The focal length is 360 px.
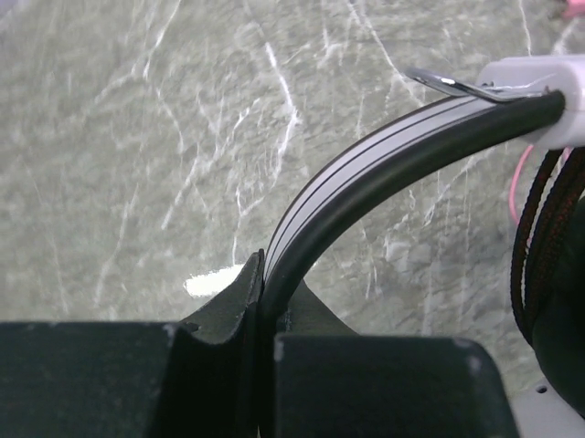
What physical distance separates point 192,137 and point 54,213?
0.17 metres

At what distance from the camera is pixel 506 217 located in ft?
1.06

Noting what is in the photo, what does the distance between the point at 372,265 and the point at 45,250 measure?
0.34 meters

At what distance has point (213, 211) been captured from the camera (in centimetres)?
36.2

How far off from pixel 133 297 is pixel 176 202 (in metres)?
0.10

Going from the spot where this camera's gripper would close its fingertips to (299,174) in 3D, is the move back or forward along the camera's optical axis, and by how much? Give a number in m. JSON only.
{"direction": "forward", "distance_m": 0.207}

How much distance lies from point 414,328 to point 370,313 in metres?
0.04

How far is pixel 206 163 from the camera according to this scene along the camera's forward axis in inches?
14.67

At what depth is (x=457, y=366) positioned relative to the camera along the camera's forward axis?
0.100ft

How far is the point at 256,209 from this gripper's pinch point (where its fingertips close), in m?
0.21

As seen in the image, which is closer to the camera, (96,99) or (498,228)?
(498,228)

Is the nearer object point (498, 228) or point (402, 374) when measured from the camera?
point (402, 374)

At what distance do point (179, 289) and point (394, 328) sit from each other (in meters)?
0.21

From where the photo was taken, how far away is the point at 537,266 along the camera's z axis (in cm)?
13.5

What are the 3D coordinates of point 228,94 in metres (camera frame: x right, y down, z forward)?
(-0.067, -0.136, 0.383)

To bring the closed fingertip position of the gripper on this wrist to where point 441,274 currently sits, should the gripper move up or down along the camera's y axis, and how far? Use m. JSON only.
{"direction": "down", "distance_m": 0.030}

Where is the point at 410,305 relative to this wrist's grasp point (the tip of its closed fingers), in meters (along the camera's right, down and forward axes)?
(0.114, 0.058, 0.172)

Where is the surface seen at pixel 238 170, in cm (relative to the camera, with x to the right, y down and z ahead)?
(-5.4, -5.2, 36.7)

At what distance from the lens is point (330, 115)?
1.192 feet

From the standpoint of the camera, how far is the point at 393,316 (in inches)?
12.67

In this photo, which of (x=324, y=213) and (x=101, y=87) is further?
(x=101, y=87)

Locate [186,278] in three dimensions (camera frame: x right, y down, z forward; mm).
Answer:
(-104, 57, 354)

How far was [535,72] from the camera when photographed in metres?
0.08

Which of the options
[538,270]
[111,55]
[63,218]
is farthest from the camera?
[111,55]

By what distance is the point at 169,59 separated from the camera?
1.315ft

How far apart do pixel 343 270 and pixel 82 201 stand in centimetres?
28.7

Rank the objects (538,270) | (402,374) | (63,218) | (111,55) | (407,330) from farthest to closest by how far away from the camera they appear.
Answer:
(111,55), (63,218), (407,330), (538,270), (402,374)
